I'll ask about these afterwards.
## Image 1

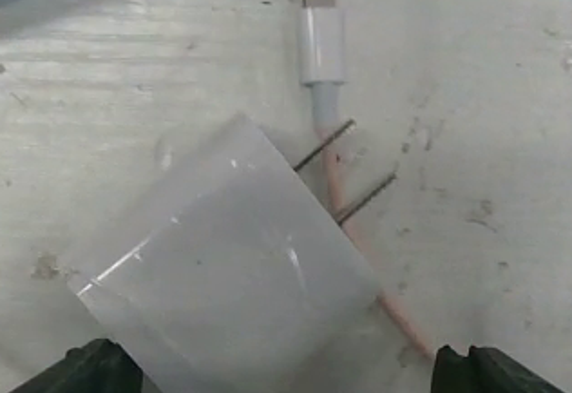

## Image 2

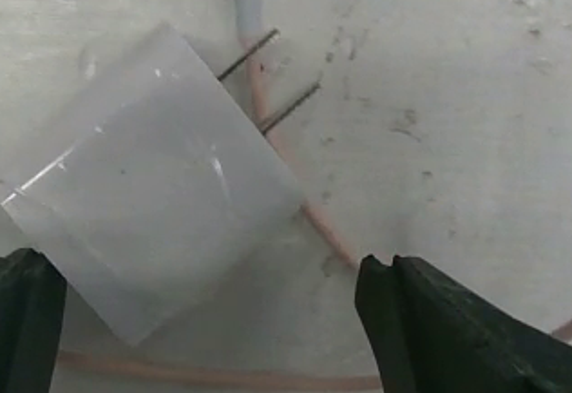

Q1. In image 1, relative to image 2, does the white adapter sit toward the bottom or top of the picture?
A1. Bottom

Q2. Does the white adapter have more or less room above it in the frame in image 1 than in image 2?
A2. More

